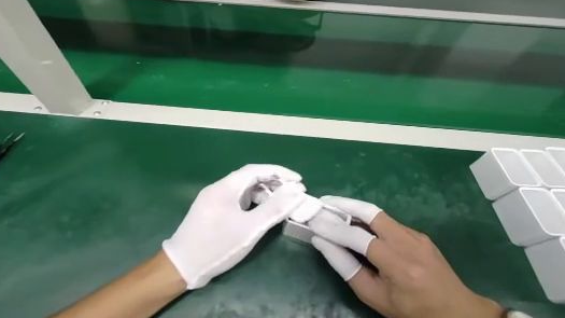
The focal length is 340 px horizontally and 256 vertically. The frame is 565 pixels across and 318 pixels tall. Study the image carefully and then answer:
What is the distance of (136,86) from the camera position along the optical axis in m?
0.51

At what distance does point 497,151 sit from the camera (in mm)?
418

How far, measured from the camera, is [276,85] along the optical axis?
1.760ft

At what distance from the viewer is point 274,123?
1.652ft

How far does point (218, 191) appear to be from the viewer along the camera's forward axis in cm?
33.3

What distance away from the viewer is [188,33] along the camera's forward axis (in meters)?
0.82

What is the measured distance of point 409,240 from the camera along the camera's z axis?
32.2cm

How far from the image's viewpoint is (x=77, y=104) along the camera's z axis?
461mm

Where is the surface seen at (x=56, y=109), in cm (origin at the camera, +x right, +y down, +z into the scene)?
(-31.0, -8.4, 45.0)

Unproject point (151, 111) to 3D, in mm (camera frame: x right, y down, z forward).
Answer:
(-193, -88, 491)

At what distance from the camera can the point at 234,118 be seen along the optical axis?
0.51m

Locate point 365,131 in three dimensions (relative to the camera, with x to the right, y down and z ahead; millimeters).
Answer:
(118, -50, 495)
